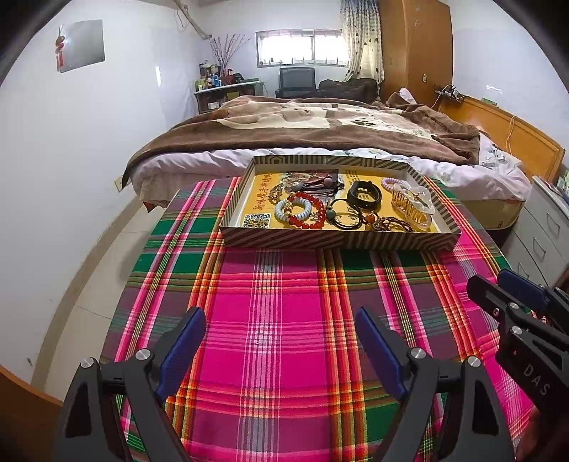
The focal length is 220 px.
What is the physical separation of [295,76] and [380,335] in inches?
112.80

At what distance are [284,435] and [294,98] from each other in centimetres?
282.3

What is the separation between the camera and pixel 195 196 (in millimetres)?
381

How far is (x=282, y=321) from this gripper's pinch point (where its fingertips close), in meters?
0.08

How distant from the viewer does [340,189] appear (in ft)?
1.18

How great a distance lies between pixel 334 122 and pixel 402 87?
1.42m

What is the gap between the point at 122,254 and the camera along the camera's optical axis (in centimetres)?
103.2

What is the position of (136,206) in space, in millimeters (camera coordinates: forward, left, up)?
(1328, 1073, 309)

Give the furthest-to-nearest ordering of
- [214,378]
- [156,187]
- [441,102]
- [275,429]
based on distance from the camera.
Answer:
[441,102], [156,187], [214,378], [275,429]

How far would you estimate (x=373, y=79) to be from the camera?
1844 millimetres

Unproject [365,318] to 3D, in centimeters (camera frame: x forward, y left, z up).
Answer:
(9.5, -3.9, -3.3)

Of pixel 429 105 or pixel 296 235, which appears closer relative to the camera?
pixel 296 235

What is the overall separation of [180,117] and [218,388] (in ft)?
7.76

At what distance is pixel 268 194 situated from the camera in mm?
360

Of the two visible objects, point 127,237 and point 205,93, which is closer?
point 127,237

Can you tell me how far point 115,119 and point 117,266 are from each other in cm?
99.9

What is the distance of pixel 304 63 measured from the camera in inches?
77.81

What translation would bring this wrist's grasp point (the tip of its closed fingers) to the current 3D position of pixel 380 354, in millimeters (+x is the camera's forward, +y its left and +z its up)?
(-58, -39, -7)

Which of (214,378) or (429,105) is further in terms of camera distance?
(429,105)

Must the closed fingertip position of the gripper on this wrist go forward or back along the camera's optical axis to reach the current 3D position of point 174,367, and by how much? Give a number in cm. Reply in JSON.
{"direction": "back", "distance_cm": 5.8}

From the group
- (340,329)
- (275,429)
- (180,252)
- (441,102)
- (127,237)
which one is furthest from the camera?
(441,102)

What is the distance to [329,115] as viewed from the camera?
1.07 meters

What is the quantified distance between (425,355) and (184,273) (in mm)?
254

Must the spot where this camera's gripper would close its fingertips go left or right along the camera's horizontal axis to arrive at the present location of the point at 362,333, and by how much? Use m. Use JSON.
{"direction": "right", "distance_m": 0.038}

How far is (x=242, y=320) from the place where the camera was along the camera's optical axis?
0.668 feet

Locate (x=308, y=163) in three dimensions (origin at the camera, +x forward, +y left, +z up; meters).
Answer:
(0.413, -0.052, 0.170)

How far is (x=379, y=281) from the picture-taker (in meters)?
0.23
